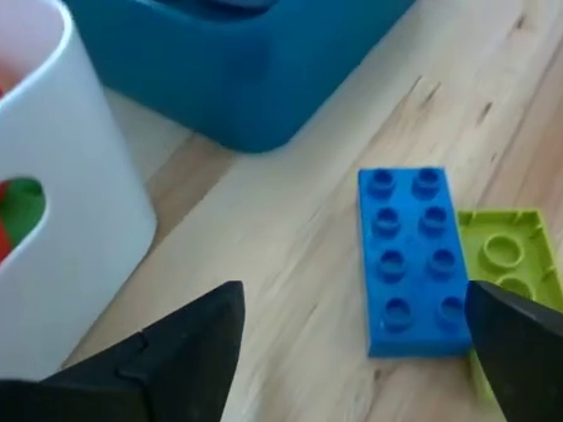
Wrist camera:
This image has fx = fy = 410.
**alignment move for the lime-green plastic brick @ (507,248)? A rough figure will do. Don't use digits.**
fifty-three millimetres right, then one millimetre up

**lateral delta fingertips to the blue brick @ (415,271)
A rough figure will do. Don't use digits.**
eighteen millimetres right

**How far should I advance the hand so its fingertips are level with the blue brick @ (415,271)? A rough figure will do. Don't use digits.**
nineteen millimetres

**Given the gripper's current pointing direction, how far ahead of the fingertips is the lime-green plastic brick @ (507,248)? A rough figure will do. Don't use digits.**
thirty-four millimetres

